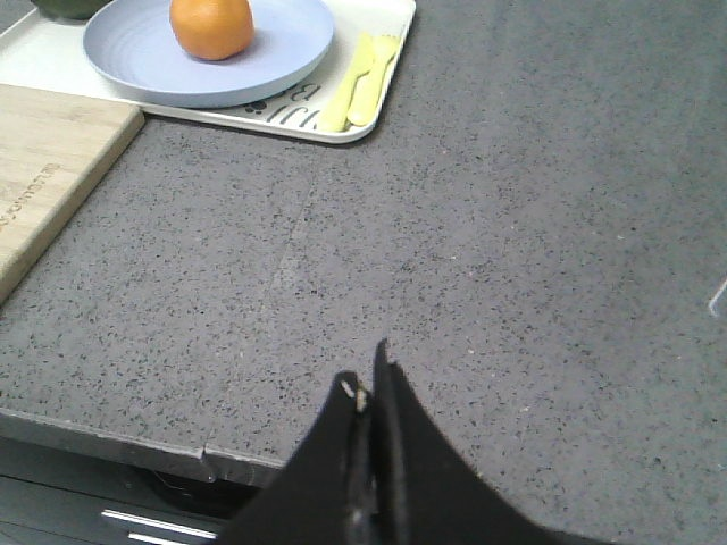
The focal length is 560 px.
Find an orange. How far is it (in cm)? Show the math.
Pixel: (212, 28)
Opposite edges: (173, 30), (253, 30)
Span in the image = 253 - 173 = 80 px
Real span ~ 7.0 cm
Depth = focal length * real span / span in the image = 560 * 7.0 / 80 = 49.0 cm
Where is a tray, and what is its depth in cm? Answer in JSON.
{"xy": [41, 50], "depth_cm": 54.7}
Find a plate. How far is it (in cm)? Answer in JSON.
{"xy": [132, 48], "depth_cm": 53.8}
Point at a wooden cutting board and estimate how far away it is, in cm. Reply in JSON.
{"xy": [61, 139], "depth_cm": 43.9}
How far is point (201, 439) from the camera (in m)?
0.295
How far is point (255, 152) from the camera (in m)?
0.450
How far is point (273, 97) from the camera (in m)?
0.497
